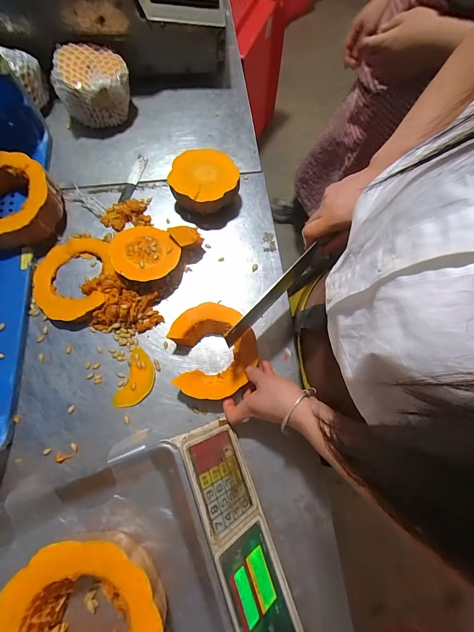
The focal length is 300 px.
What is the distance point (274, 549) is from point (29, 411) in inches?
15.82

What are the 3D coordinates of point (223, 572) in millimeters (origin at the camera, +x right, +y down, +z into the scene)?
(-15, 290, 342)

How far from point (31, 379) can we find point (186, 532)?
332mm

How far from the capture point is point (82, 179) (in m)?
0.584

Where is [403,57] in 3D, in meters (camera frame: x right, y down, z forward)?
(0.267, -0.413, 0.485)

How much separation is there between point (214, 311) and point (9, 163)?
1.430 ft

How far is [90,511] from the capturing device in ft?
1.073

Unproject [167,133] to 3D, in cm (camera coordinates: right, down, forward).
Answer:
(-14.3, -37.5, 62.1)

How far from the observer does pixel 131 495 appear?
1.098 ft

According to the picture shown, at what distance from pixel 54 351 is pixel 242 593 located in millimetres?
419

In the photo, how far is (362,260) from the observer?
23.6cm

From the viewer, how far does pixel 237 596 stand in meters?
0.342

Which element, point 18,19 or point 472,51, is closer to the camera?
point 472,51

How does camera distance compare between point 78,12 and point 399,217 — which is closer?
point 399,217

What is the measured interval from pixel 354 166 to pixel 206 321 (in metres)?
0.555

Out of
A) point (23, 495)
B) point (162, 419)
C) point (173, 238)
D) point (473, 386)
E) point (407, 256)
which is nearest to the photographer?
point (473, 386)

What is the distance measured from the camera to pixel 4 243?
508mm

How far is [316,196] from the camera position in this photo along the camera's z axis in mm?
1107

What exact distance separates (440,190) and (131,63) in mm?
717

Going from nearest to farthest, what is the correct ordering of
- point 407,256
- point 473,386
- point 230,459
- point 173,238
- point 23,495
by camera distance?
point 473,386, point 407,256, point 23,495, point 230,459, point 173,238

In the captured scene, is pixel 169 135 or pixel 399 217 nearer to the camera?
pixel 399 217

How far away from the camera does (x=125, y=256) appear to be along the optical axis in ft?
1.596

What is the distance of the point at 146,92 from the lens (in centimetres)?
66.0
